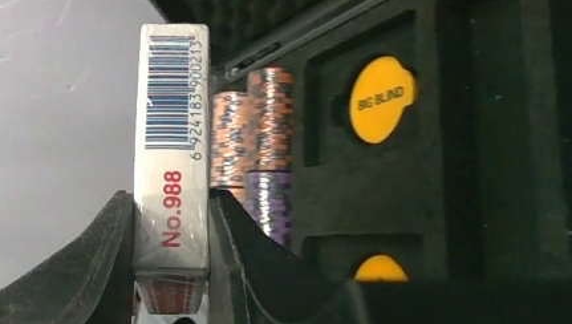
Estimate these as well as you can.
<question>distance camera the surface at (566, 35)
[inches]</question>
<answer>9.1 in</answer>
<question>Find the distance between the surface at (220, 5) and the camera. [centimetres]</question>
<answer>42.6 cm</answer>
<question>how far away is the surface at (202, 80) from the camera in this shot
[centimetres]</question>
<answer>14.1 cm</answer>
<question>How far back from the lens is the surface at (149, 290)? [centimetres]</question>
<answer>13.5 cm</answer>
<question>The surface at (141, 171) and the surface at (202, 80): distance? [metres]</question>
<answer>0.028 m</answer>
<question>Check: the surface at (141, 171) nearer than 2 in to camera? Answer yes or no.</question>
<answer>no</answer>
